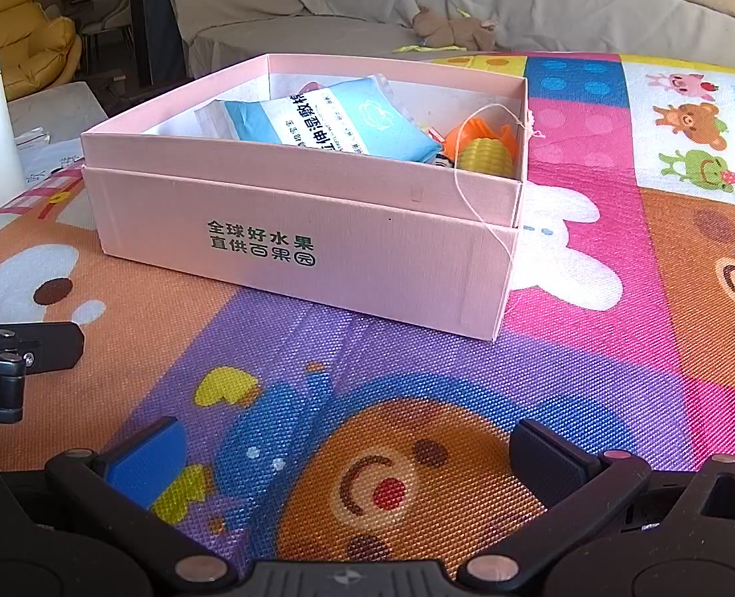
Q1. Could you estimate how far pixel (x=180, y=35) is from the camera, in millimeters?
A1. I'd say 1952 millimeters.

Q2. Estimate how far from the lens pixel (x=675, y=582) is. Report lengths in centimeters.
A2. 4.6 centimeters, roughly.

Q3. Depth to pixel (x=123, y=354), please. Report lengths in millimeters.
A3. It's about 184 millimeters away.

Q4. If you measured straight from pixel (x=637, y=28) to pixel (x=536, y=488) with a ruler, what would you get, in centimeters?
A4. The distance is about 127.9 centimeters.

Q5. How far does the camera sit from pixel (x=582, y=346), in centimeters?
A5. The depth is 19.7 centimeters.

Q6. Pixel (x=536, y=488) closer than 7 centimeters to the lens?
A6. No

